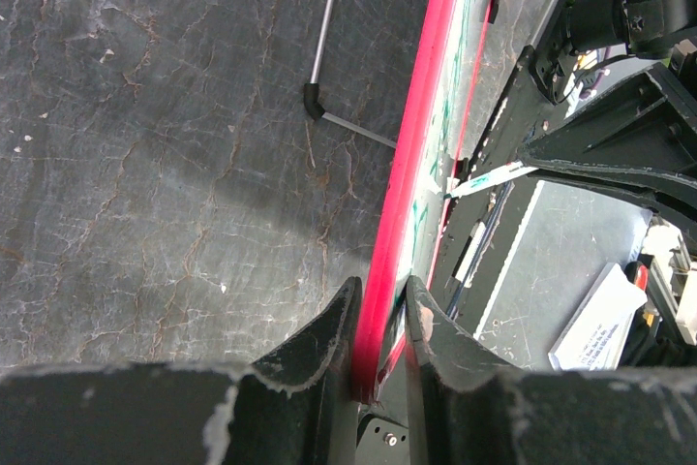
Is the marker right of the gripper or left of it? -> Pretty sure it's right.
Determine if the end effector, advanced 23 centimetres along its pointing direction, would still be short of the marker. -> No
